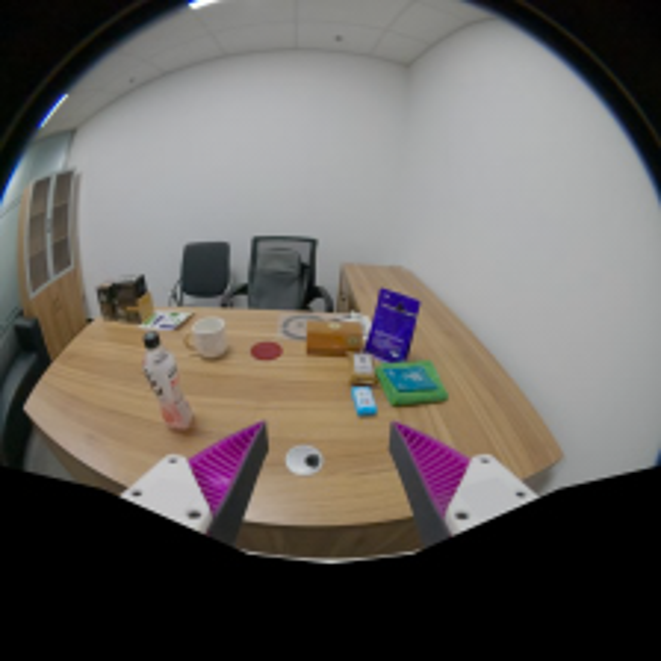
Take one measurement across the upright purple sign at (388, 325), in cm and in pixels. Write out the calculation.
Physical size ~ 10.6 cm
Endpoints: (374, 322), (411, 332)
Apparent size = sqrt((411 - 374)**2 + (332 - 322)**2) = 38 px
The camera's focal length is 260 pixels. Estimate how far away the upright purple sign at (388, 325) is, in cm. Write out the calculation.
Distance from the camera = focal length * physical size / apparent size = 260 * 10.6 / 38 = 72.5 cm
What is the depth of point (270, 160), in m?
1.547
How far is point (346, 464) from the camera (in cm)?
42.0
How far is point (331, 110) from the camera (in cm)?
138.3
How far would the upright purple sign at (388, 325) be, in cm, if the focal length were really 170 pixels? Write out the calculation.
Distance from the camera = focal length * physical size / apparent size = 170 * 10.6 / 38 = 47.4 cm
